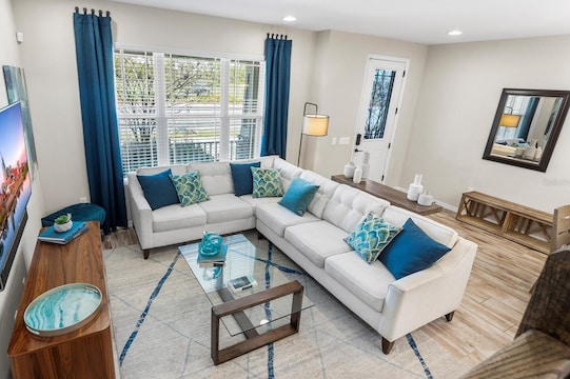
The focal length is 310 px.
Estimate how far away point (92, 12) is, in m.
3.274
